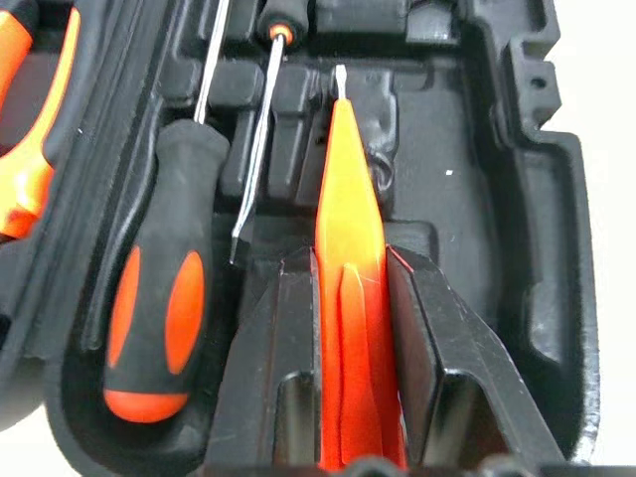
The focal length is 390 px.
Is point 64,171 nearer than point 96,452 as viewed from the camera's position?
No

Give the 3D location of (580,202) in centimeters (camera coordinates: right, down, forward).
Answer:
(7.3, -1.1, 10.8)

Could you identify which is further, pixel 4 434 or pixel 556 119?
pixel 556 119

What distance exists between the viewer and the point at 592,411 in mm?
90

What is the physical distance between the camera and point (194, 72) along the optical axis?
13.6cm

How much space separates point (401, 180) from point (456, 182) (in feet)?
0.06

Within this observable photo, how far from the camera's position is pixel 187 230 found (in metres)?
0.11

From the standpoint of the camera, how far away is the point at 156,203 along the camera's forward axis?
0.11 meters

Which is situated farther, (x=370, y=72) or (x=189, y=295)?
(x=370, y=72)

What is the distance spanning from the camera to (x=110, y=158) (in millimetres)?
119

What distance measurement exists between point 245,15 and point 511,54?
0.319 feet

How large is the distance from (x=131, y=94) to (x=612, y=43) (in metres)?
0.19

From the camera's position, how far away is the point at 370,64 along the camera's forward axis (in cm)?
15.5

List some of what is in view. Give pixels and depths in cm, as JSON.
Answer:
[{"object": "small all-orange screwdriver", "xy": [348, 198], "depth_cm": 9.5}]

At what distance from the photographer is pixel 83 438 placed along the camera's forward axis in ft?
0.30

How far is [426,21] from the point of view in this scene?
151 mm

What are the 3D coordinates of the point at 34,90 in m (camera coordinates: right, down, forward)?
(-0.105, -0.055, 0.142)

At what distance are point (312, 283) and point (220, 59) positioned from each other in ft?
0.34
